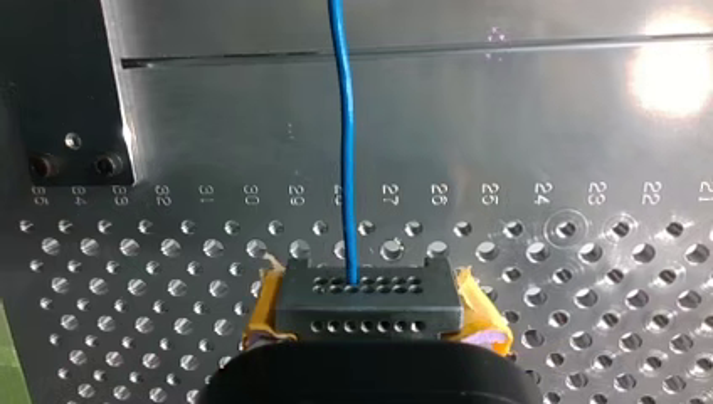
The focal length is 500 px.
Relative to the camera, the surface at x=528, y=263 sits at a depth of 8.3 in.
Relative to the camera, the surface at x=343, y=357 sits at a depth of 2.9 in.
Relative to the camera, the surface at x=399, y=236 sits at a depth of 8.4 in.
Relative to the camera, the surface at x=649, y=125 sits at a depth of 7.4 in.
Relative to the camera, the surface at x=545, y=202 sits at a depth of 7.9 in.
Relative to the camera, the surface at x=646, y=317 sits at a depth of 8.3 in.
